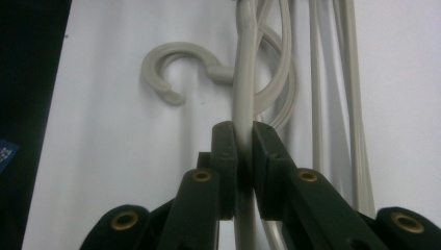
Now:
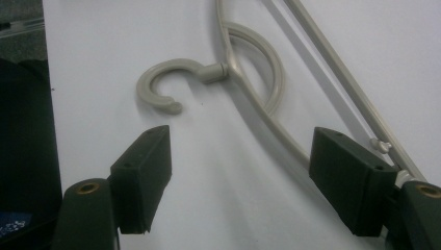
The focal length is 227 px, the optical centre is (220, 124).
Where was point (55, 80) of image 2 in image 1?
[71, 27]
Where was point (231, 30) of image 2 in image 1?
[262, 33]
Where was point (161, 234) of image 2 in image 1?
hidden
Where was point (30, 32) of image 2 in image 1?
out of view
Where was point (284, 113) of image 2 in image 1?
hidden
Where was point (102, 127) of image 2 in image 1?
[99, 92]
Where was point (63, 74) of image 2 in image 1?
[81, 23]
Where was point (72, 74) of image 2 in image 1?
[89, 26]
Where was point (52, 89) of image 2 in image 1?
[66, 35]
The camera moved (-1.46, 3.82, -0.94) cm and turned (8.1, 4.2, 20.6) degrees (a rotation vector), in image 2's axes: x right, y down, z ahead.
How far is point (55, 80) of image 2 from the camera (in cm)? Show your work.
Match in image 1: (71, 27)
Lens distortion: small
Without the rotation = (71, 27) rotated by (-8.1, -4.2, -20.6) degrees = (32, 120)
Disparity in y = 120 - 80 = 40 px
Pixels from centre = 120 - 124 = -4 px
Depth = (focal length * move down - pixels from centre * move ahead) / disparity = (227 * 3.82 - (-4) * (-0.94)) / 40 = (867.14 - 3.76) / 40 = 863.38 / 40 = 21.6 cm
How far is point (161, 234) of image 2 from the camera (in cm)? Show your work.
Match in image 1: hidden, so can't triangulate
Depth by eye ~ 16.3 cm
